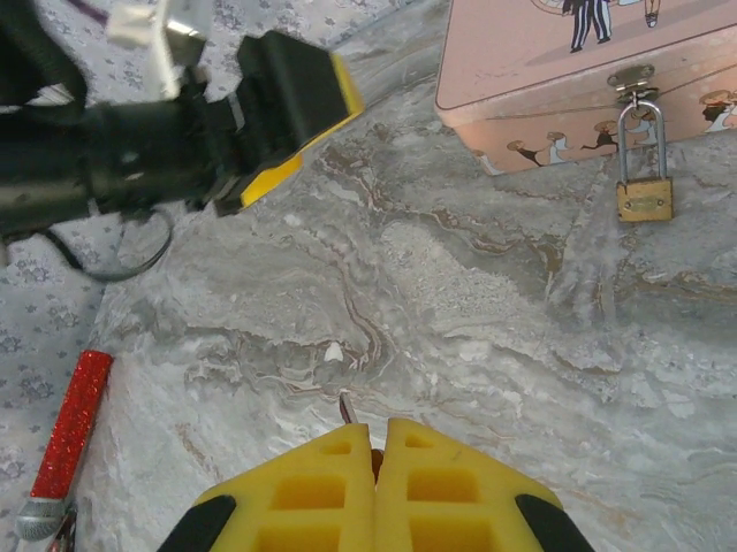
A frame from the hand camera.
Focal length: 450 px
depth at the tiny brass padlock at <644, 198>: 27.6 cm
the pink cartoon tin at <541, 63> depth (from camera): 27.5 cm
more remote of pixel <209, 465> and pixel <700, 144>: pixel <209, 465>
distance camera to pixel <55, 176>: 20.4 cm
pixel <448, 510> depth from viewpoint: 6.0 cm
range to pixel <362, 386>: 37.1 cm
sensor-to-pixel <713, 102> distance: 25.8 cm
pixel <551, 37> range from camera: 27.9 cm
